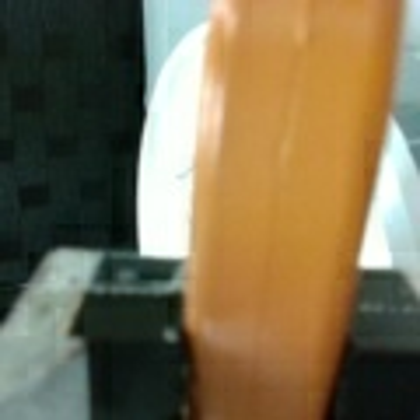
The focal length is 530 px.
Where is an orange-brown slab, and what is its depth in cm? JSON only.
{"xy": [288, 218], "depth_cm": 4.6}
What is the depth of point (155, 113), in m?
0.346
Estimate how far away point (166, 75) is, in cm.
32.2
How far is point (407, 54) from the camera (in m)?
0.266
